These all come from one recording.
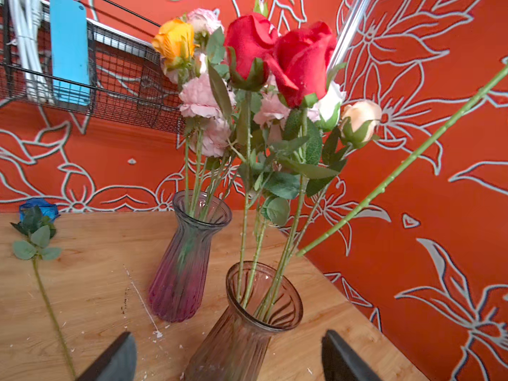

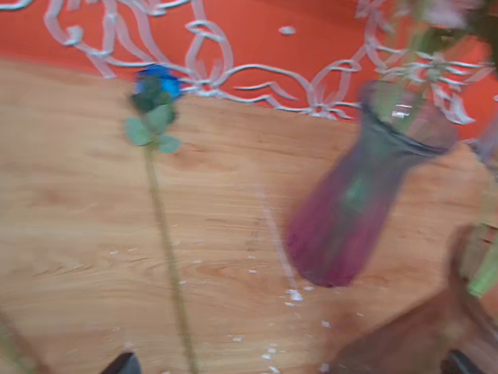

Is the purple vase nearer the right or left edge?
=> right
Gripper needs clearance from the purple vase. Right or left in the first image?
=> right
